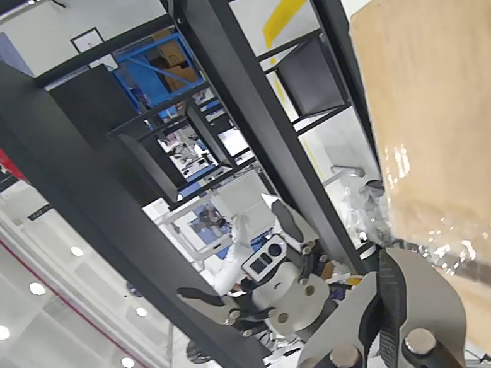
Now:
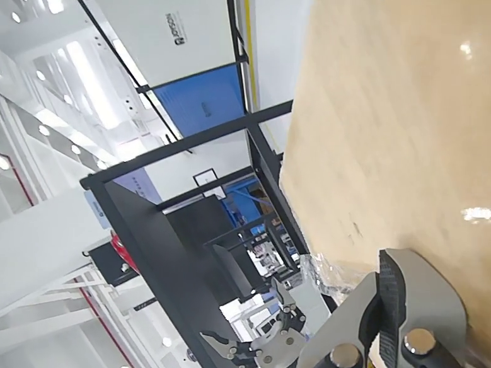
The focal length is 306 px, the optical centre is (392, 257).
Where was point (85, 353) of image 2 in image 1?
out of view
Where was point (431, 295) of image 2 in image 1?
moved
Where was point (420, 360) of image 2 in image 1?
on the gripper
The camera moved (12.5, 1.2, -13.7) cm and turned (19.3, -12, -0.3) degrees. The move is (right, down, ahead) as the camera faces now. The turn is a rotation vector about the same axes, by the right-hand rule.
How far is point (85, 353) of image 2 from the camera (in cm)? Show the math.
Match in image 1: out of view, so can't triangulate
Depth ≈ 361.4 cm
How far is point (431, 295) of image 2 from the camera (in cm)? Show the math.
Match in image 1: it moved, so can't triangulate
Depth ≈ 9.4 cm
